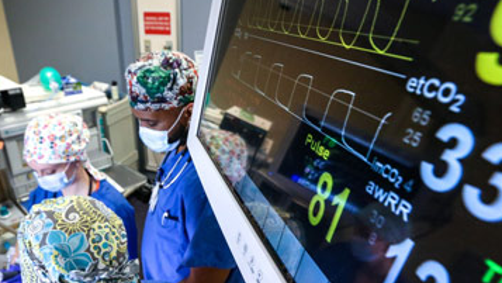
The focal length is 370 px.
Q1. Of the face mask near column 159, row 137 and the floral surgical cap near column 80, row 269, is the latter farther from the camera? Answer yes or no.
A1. No.

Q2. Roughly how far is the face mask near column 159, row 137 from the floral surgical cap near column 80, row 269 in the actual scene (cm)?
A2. The distance is about 45.6 centimetres.

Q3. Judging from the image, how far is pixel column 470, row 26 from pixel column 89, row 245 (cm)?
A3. I'd say 64.3 centimetres.

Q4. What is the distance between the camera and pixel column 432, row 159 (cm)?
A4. Roughly 35.3 centimetres.

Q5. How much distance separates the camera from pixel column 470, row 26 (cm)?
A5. The camera is 33.7 centimetres from pixel column 470, row 26.

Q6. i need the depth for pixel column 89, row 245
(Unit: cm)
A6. Maybe 69.7 centimetres.

